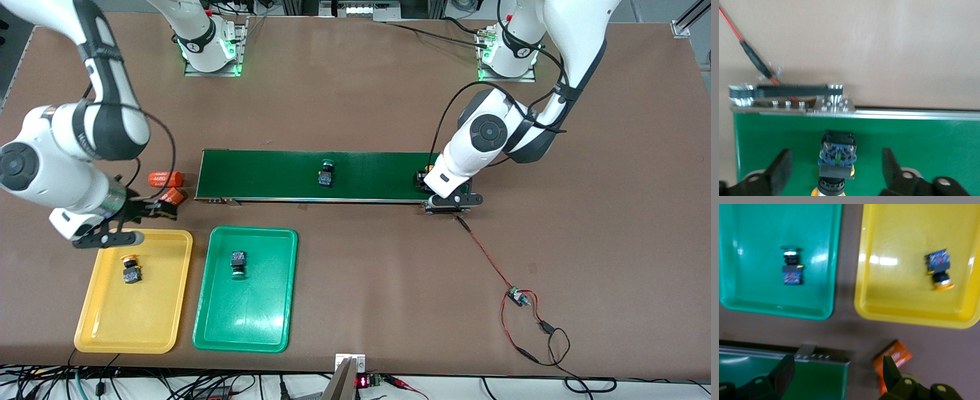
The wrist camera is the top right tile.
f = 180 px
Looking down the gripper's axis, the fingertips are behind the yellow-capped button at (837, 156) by 1 centimeter.
